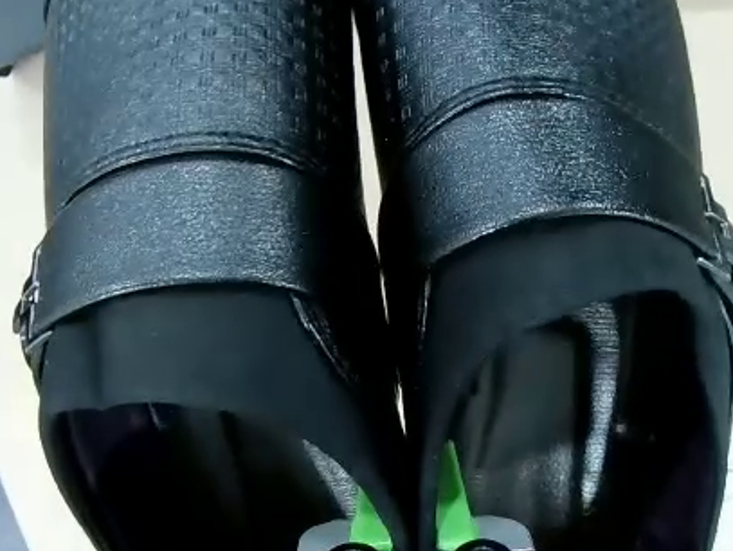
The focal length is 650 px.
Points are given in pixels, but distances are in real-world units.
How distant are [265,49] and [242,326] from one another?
5.6 centimetres

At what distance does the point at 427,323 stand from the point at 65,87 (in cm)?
9.2

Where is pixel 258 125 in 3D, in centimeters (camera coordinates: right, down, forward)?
(-2.0, -2.8, 11.8)

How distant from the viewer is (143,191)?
0.364ft

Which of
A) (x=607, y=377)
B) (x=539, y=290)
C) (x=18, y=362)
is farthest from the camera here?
(x=18, y=362)

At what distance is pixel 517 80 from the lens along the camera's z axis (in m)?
0.12

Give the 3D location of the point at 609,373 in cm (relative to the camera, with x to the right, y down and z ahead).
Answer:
(5.2, 2.1, 13.2)

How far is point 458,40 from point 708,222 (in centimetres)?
6.0

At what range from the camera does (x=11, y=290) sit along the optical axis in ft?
1.30

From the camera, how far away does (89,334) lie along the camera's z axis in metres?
0.10

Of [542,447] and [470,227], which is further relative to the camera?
[542,447]

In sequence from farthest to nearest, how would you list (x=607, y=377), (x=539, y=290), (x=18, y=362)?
(x=18, y=362) > (x=607, y=377) > (x=539, y=290)

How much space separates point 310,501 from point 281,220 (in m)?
0.07

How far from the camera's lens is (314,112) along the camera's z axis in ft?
0.41

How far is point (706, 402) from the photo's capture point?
0.364 feet

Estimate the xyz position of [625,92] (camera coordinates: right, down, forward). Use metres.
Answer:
(0.049, -0.036, 0.116)

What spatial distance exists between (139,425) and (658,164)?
114 mm

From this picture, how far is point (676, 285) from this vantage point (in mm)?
102

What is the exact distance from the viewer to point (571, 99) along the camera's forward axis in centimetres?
11.4

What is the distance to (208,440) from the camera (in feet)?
0.45

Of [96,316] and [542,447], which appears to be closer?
[96,316]

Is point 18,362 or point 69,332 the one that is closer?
point 69,332
